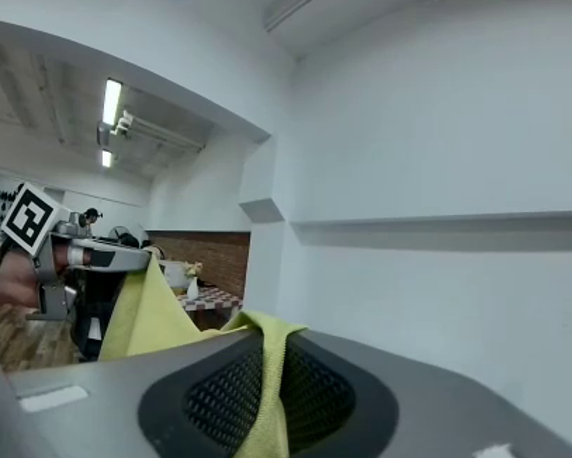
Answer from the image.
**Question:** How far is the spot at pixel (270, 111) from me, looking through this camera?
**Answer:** It's about 1.54 m away.

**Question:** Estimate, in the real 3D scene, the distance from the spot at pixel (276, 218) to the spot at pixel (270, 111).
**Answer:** My estimate is 0.85 m.

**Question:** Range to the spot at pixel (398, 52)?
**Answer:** The camera is 1.07 m from the spot at pixel (398, 52).

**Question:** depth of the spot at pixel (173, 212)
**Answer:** Close to 3.65 m.

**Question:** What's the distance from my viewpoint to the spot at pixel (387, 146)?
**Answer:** 1.09 m, roughly.

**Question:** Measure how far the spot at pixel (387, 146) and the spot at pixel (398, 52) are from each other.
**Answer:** approx 0.73 m

